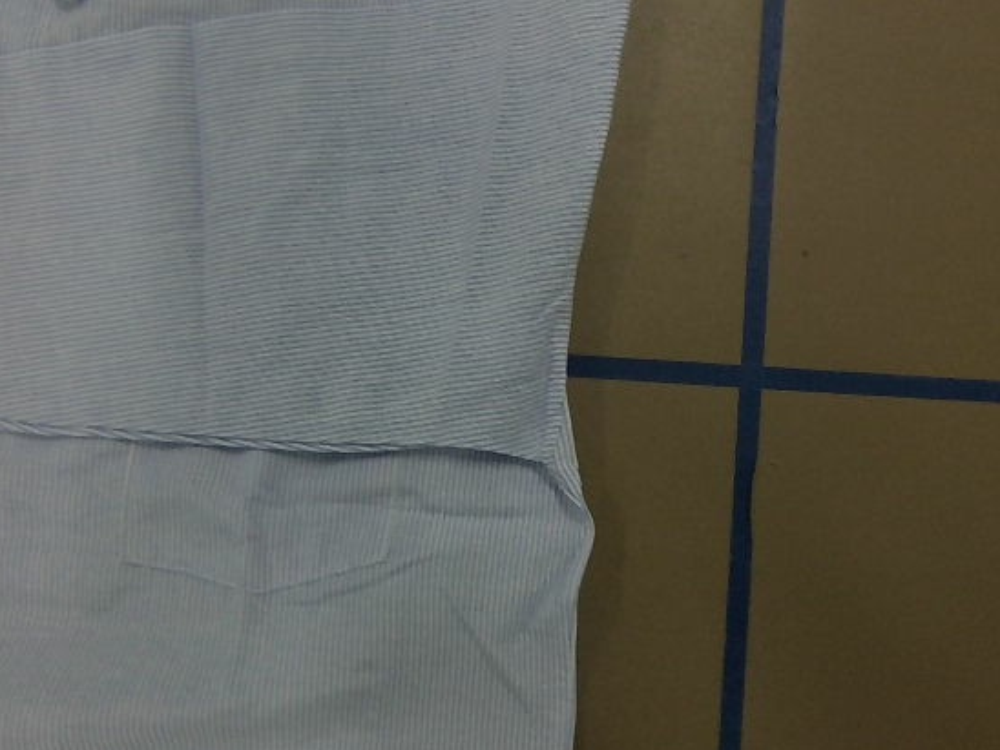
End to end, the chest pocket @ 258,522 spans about 11.0 cm.
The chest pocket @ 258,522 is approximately 5.7 cm in width.
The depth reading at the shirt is 35.8 cm.
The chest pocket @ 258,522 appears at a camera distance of 34.8 cm.
